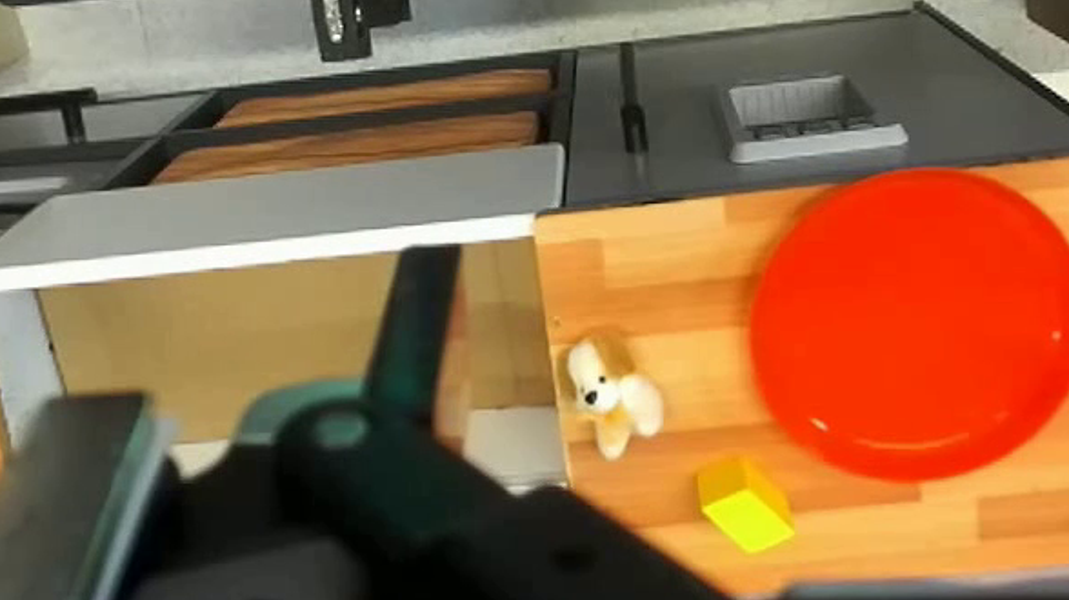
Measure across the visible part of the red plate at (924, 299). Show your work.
True span ≈ 17.5 cm
Edges: (919, 171), (919, 480)
Apparent span = 480 - 171 = 309 px
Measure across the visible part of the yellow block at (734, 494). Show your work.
True span ≈ 5.7 cm
Edges: (705, 465), (781, 541)
Apparent span = sqrt((781 - 705)^2 + (541 - 465)^2) = 107 px
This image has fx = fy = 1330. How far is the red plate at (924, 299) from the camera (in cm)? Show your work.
Distance = focal length * true span / apparent span = 1330 * 17.5 / 309 = 75.3 cm
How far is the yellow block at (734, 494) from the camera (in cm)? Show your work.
Distance = focal length * true span / apparent span = 1330 * 5.7 / 107 = 70.9 cm
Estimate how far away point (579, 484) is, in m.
0.762
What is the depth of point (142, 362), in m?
0.859
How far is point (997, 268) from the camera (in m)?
0.710
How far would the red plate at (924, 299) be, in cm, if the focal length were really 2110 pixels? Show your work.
Distance = focal length * true span / apparent span = 2110 * 17.5 / 309 = 119.5 cm
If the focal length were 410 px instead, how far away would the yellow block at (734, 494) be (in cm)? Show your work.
Distance = focal length * true span / apparent span = 410 * 5.7 / 107 = 21.8 cm
